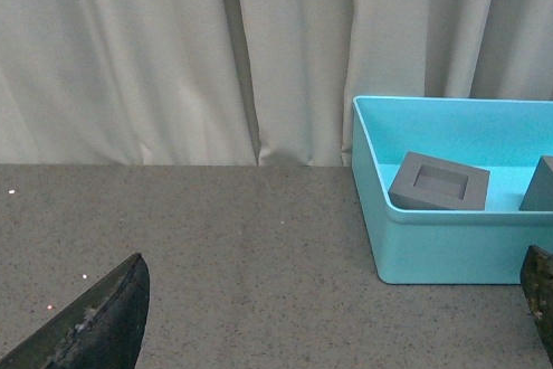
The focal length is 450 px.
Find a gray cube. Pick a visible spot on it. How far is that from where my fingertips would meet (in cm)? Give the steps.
Where the fingertips would meet: pixel (332, 263), depth ≈ 10.2 cm
Gray cube: pixel (428, 181), depth ≈ 47.5 cm
Ahead = object depth − fingertip depth = 47.5 − 10.2 = 37.3 cm
Right of the fingertips ≈ 14.0 cm
Down from the fingertips ≈ -1.9 cm
Straight-line distance = √(ahead² + right² + down²) = √(37.3² + 14.0² + (-1.9)²) = 39.9 cm
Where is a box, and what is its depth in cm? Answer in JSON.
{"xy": [453, 245], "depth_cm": 40.9}
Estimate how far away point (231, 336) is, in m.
0.395
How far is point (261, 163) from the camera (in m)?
0.622
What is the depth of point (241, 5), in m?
0.489
